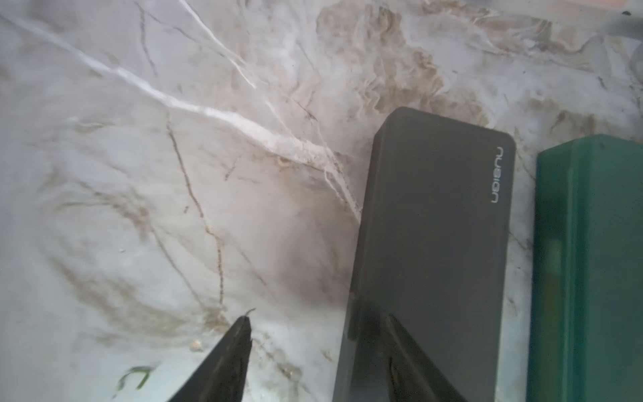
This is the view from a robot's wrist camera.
[request] After mirroring the image top-to-bottom, is the grey-bottomed case at x=434, y=229 on the right or left side?
A: left
B: right
[reply] B: right
[request] Compared with the spot now at the image centre, does the green case at x=579, y=264 slip out of the picture earlier or later when the camera turns right?
A: earlier
B: later
[reply] B: later
